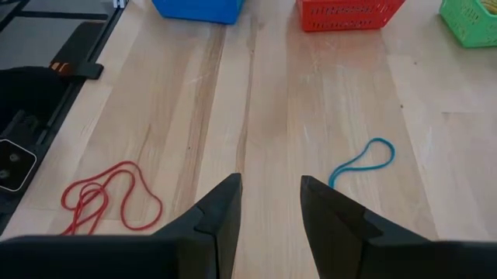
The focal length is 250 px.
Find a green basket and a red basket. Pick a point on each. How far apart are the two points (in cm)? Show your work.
Green basket: pixel (471, 22), depth ≈ 33.5 cm
Red basket: pixel (327, 15), depth ≈ 35.5 cm
Offset in the image plane ≈ 18.9 cm
Depth offset = 35.5 - 33.5 = 2.0 cm
Straight-line distance = sqrt(offset in the image plane^2 + depth offset^2) = sqrt(18.9^2 + 2.0^2) = 19.0 cm
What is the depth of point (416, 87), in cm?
32.4
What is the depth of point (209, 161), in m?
0.279
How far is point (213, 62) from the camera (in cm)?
35.7
